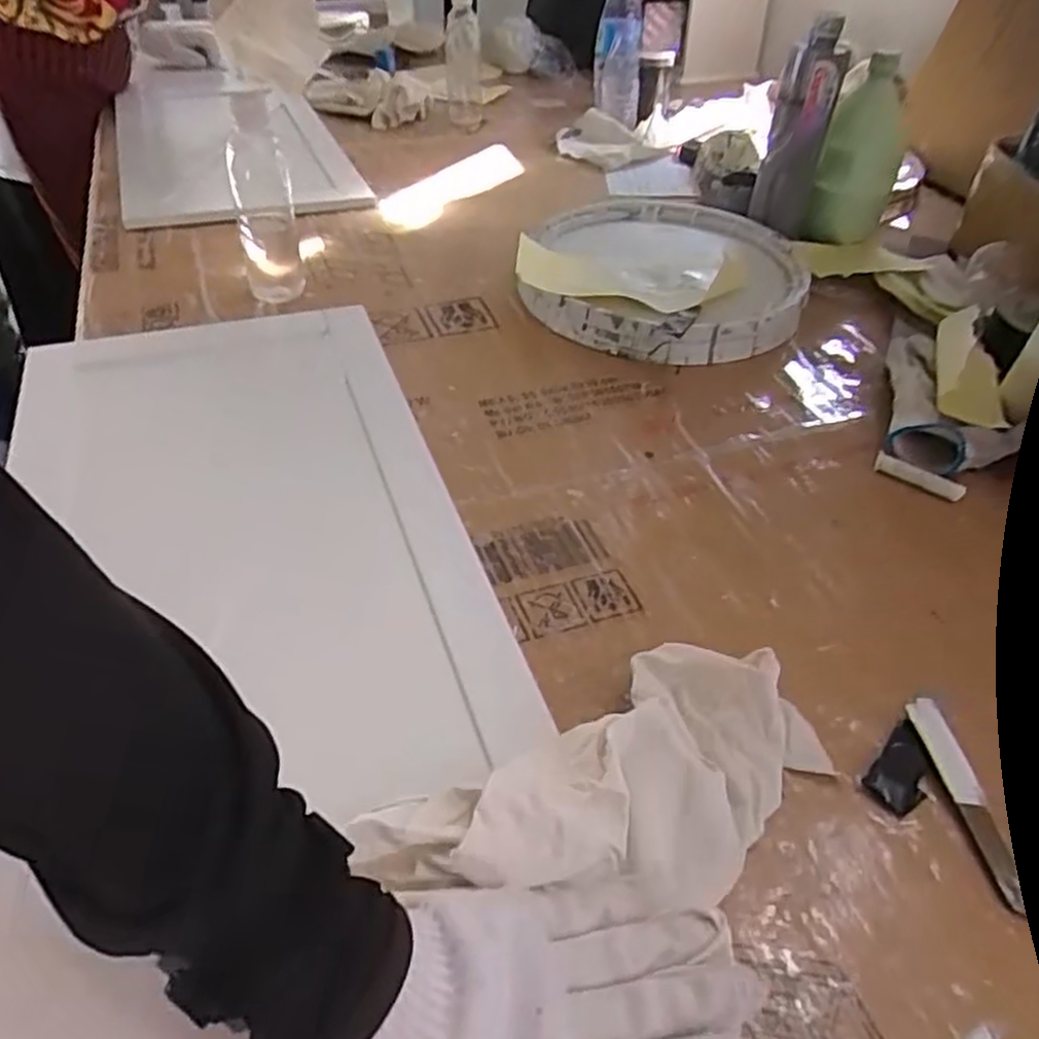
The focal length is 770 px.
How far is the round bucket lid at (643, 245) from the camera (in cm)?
81.2
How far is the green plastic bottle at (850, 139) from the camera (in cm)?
85.8
